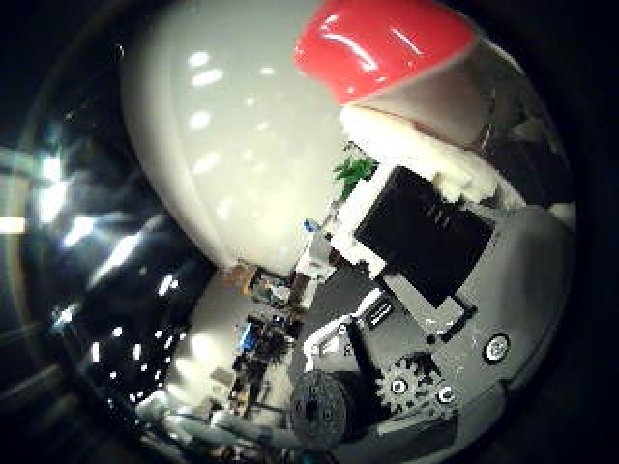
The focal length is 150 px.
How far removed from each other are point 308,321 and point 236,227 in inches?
49.42

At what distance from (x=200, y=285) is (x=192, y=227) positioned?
3990 mm

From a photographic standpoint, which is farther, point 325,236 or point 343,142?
point 325,236

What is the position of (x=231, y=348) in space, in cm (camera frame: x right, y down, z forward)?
(-283.3, 443.5, 401.0)

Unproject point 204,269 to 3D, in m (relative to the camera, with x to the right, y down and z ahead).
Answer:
(-4.347, 1.698, 5.217)

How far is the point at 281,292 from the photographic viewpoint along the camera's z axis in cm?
146.5

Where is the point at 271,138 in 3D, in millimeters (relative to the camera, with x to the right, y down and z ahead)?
(-175, -443, 630)

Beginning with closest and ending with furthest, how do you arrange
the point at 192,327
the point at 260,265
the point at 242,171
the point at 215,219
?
the point at 242,171 → the point at 215,219 → the point at 260,265 → the point at 192,327

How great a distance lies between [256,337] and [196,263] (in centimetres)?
345.4

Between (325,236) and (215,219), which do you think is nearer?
(325,236)

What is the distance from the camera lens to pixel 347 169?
410 mm

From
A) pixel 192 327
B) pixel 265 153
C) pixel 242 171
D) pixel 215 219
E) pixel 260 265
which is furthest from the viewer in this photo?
pixel 192 327

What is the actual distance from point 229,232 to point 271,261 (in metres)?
0.711

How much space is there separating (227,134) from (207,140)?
19.8 cm

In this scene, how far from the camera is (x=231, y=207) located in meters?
1.263

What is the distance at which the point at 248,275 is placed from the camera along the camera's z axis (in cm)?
235.1

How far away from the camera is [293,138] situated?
60.3cm

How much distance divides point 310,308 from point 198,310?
6727 millimetres

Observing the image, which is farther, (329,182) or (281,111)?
(329,182)

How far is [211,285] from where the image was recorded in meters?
5.579

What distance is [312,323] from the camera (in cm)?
66.2

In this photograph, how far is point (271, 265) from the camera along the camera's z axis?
7.114ft

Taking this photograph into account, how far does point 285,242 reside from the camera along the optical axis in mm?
1416
